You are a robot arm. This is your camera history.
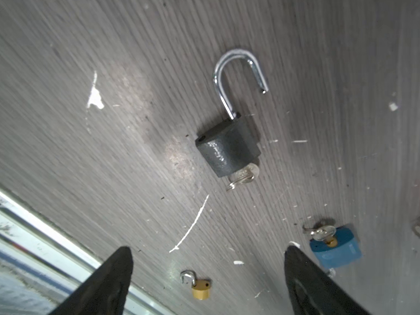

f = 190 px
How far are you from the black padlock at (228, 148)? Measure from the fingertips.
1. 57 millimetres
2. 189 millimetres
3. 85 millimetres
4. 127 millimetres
1. 57 millimetres
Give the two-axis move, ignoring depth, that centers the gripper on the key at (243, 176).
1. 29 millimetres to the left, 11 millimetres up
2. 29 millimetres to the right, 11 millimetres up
2. 29 millimetres to the right, 11 millimetres up
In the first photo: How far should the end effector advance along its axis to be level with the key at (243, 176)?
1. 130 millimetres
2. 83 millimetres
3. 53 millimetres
3. 53 millimetres
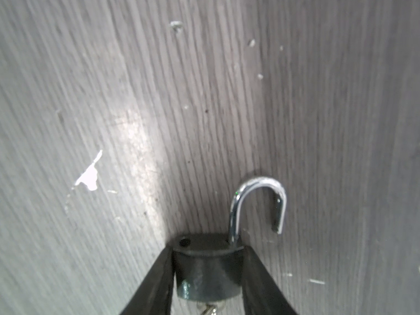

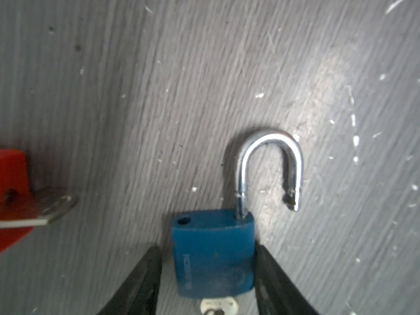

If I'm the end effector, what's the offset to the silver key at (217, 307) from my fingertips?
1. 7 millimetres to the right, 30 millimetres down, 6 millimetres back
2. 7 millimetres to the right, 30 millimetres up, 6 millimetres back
1. 7 millimetres to the right, 30 millimetres down, 6 millimetres back
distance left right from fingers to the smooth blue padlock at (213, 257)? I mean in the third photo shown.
4 millimetres to the right.
